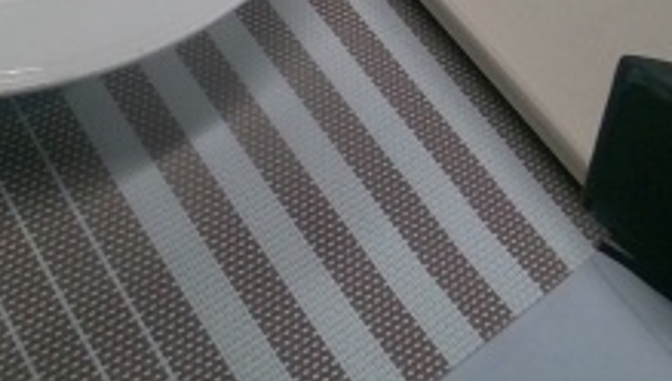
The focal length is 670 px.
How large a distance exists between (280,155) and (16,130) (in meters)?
0.07

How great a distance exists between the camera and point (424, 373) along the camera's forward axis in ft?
0.55

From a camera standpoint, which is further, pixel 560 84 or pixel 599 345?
pixel 560 84

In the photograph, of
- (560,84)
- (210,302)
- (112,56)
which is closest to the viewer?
(112,56)

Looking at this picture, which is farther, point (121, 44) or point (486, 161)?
point (486, 161)

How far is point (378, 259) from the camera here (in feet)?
0.58

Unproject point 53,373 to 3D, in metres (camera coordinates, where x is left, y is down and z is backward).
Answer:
(0.062, 0.040, -0.141)

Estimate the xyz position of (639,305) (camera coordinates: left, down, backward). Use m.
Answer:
(-0.079, 0.030, -0.195)

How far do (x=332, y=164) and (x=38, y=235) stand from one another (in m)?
0.08

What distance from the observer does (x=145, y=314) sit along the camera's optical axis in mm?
152

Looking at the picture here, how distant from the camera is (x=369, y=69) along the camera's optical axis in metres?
0.20

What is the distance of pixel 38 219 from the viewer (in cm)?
15.2

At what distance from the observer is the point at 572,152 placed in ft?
0.66

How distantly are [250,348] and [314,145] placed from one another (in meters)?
0.06

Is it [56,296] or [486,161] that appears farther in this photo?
[486,161]

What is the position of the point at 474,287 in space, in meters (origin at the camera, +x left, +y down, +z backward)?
(-0.034, 0.024, -0.182)

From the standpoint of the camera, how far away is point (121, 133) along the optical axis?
0.547ft

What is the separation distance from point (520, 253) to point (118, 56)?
0.385ft

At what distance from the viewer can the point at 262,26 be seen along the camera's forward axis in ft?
0.63

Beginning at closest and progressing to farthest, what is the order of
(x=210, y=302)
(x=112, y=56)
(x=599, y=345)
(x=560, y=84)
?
(x=112, y=56)
(x=210, y=302)
(x=599, y=345)
(x=560, y=84)

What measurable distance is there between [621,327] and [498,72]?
76mm

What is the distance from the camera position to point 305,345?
162mm

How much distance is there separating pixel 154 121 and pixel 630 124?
11.8 cm
